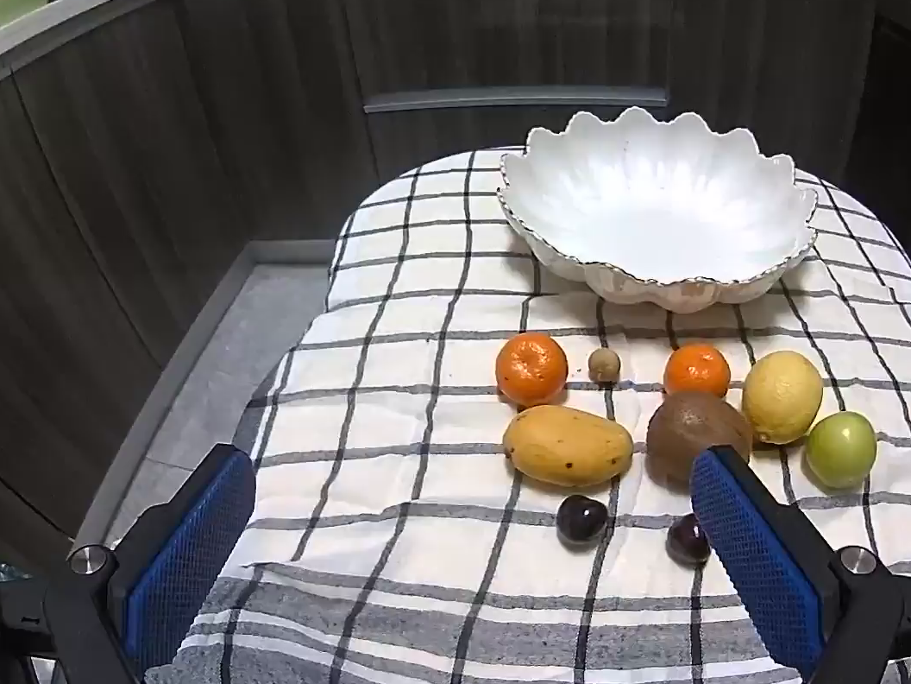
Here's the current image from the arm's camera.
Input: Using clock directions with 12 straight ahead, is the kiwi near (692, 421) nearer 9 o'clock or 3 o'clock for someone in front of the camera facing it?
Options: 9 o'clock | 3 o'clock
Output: 9 o'clock
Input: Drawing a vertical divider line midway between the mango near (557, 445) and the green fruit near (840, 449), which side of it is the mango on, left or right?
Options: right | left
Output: left
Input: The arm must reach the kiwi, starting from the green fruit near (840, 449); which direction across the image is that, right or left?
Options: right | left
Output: left
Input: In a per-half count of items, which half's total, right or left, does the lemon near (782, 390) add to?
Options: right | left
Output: right
